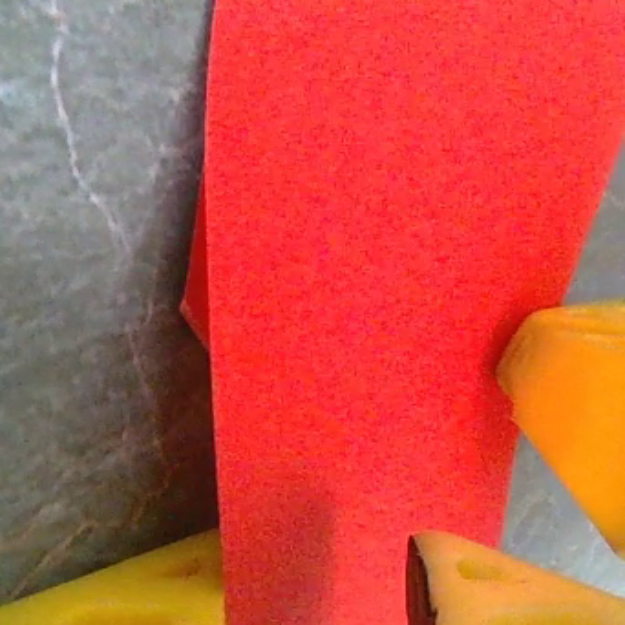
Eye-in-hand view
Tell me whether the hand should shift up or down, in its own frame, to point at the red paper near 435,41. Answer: up
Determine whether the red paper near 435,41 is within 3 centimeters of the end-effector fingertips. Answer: nope
